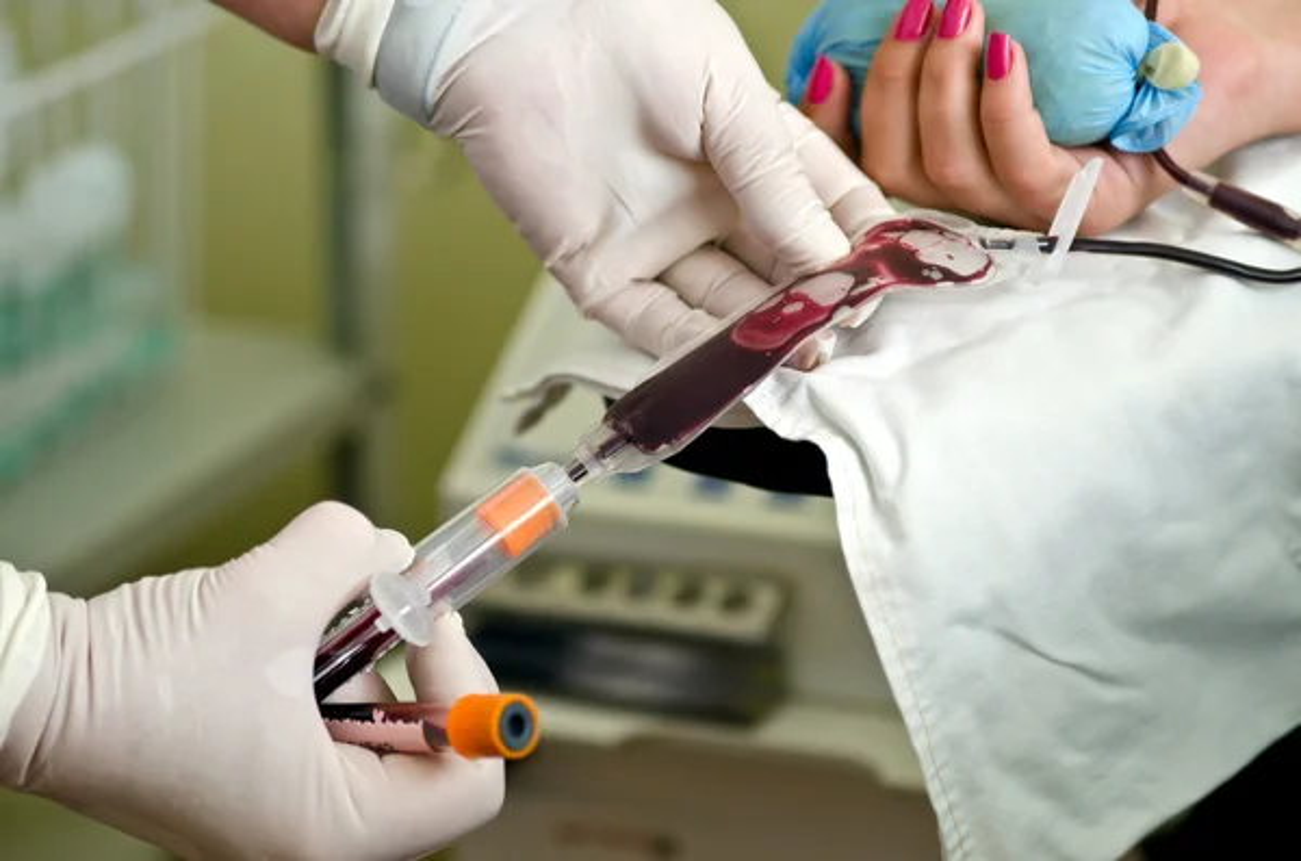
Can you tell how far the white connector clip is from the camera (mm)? 639 mm
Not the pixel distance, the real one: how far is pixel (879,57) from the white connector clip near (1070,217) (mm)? 82 mm
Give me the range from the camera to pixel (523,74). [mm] 689 mm
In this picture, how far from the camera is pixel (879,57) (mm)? 687 mm
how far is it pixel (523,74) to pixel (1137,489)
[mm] 204 mm
